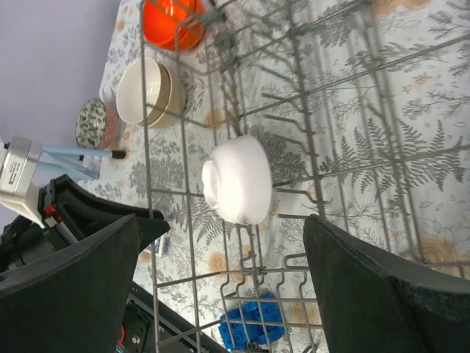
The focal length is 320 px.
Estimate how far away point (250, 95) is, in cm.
49.9
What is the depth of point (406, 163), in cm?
36.1
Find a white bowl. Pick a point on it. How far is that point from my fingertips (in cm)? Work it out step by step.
Where the fingertips would meet: at (220, 219), depth ~ 14.9 cm
White bowl: at (236, 168), depth ~ 34.3 cm
Forward = object depth - fingertip depth = 34.3 - 14.9 = 19.4 cm
Right of the fingertips ~ 1.5 cm
Down from the fingertips ~ -3.1 cm
Straight-line distance = sqrt(forward**2 + right**2 + down**2) = sqrt(19.4**2 + 1.5**2 + (-3.1)**2) = 19.7 cm
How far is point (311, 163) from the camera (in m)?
0.425
